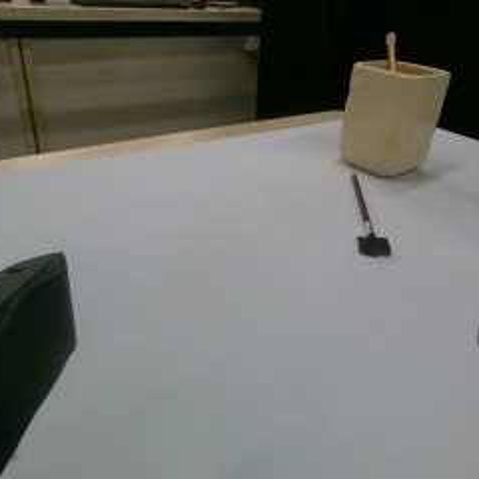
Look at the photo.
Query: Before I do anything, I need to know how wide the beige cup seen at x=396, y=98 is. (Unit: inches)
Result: Close to 3.8 in.
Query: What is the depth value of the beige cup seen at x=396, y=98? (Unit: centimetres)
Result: Approximately 43.5 cm.
